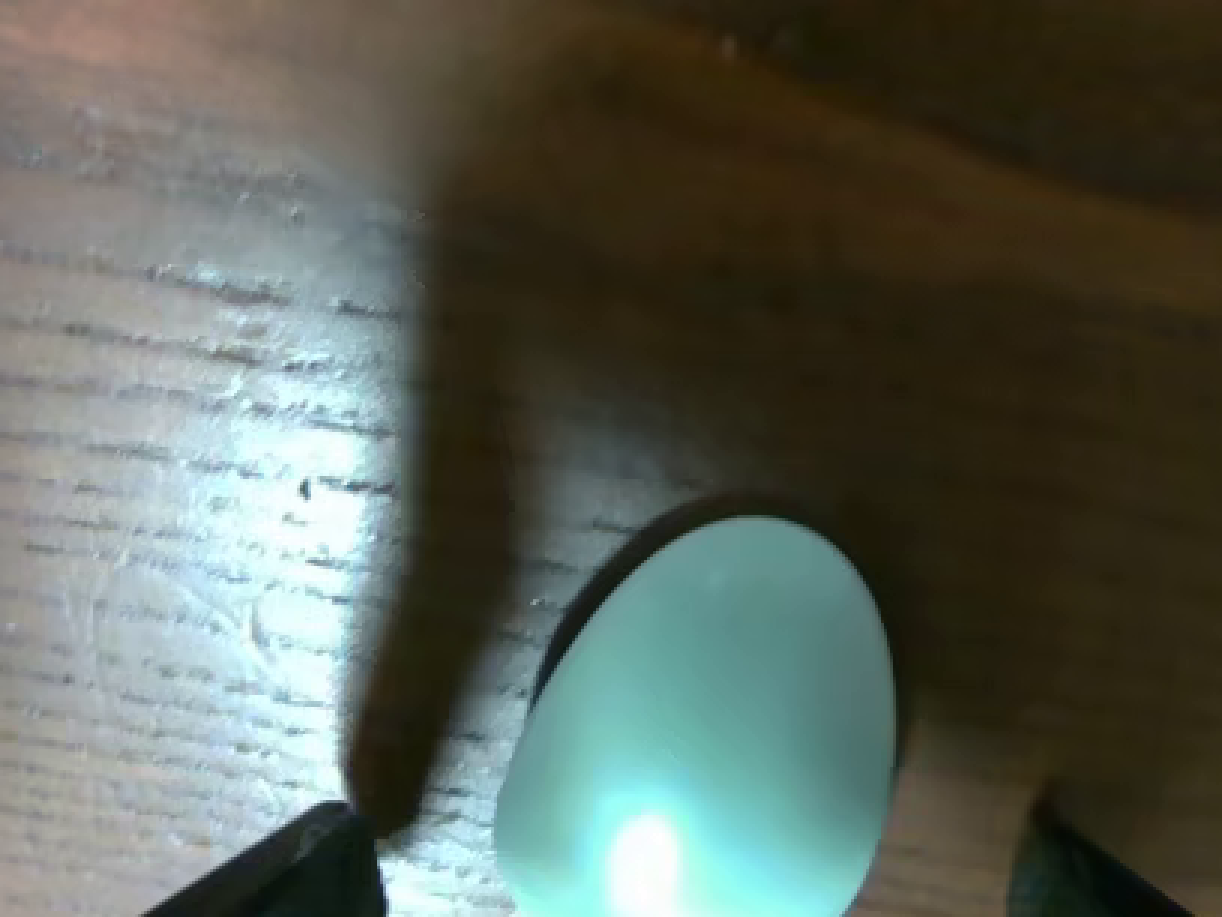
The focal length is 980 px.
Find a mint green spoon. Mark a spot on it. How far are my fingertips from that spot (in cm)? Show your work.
Where the fingertips would meet: at (678, 892), depth ≈ 9.5 cm
Mint green spoon: at (693, 807), depth ≈ 8.2 cm
Ahead = object depth − fingertip depth = 8.2 − 9.5 = -1.3 cm
Right of the fingertips ≈ 0.1 cm
Down from the fingertips ≈ -1.2 cm
Total distance = √(ahead² + right² + down²) = √((-1.3)² + 0.1² + (-1.2)²) = 1.8 cm
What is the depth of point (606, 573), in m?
0.08
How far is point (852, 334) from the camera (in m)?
0.07
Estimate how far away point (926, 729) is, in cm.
8.9
